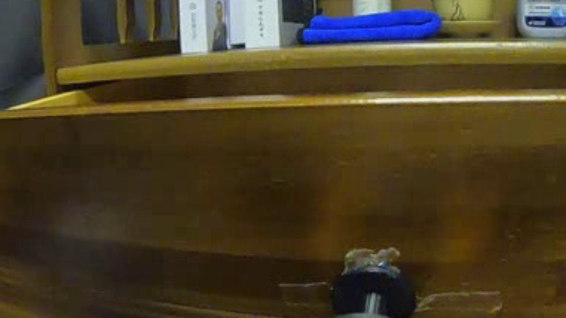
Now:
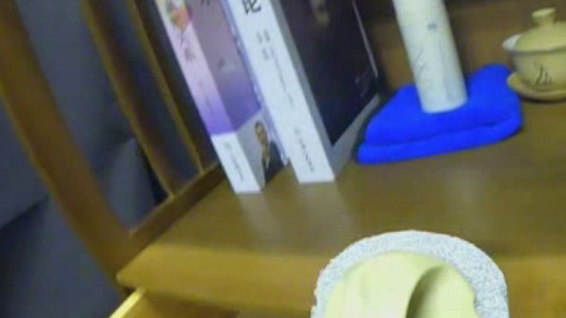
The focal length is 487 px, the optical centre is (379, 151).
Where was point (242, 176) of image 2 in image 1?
[195, 34]
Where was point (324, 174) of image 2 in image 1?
[271, 41]
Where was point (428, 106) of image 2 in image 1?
[364, 13]
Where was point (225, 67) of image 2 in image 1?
out of view
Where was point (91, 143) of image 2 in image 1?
[12, 68]
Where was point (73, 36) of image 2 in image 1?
out of view
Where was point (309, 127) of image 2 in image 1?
out of view
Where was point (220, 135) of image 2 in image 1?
out of view
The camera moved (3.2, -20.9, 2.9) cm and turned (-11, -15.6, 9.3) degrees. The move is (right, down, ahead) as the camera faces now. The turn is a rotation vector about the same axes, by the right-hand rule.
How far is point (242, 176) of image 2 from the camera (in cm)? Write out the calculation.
Match in image 1: (195, 34)
Lens distortion: too large to triangulate
Depth ~ 39.9 cm
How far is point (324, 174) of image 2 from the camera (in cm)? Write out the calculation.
Match in image 1: (271, 41)
Lens distortion: too large to triangulate
Depth ~ 38.5 cm
